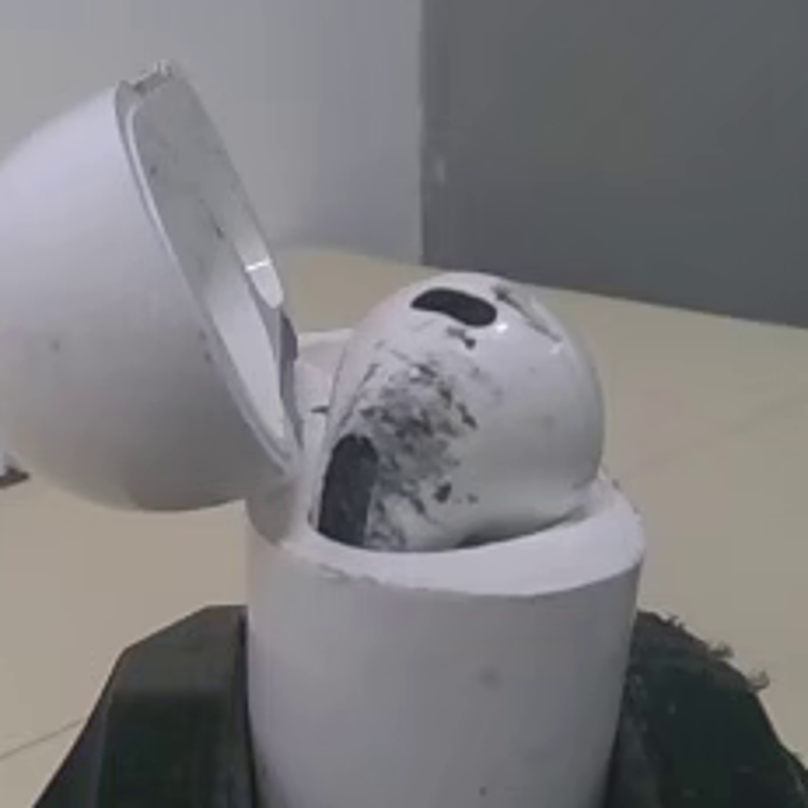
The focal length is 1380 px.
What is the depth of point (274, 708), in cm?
7.3
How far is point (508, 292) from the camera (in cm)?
7.1
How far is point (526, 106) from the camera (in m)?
0.83
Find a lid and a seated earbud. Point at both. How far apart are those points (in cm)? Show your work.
Lid: pixel (124, 341), depth ≈ 6.3 cm
Seated earbud: pixel (466, 397), depth ≈ 6.7 cm
Offset in the image plane ≈ 1.6 cm
Depth offset = 6.7 − 6.3 = 0.4 cm
Straight-line distance = √(offset in the image plane² + depth offset²) = √(1.6² + 0.4²) = 1.6 cm
